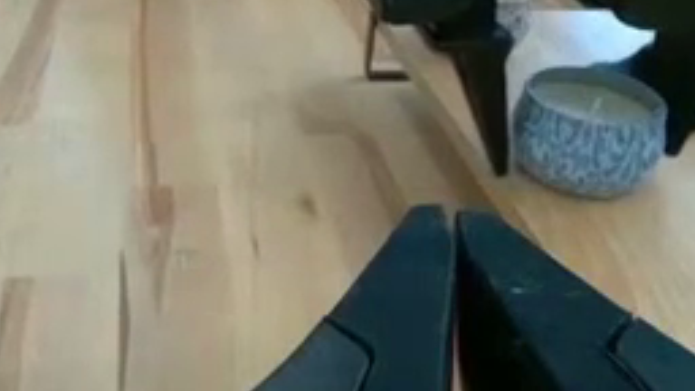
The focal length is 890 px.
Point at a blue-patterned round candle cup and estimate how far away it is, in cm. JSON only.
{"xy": [587, 118], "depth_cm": 33.7}
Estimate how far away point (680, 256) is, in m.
0.325
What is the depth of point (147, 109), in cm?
48.4
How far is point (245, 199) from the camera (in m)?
0.415
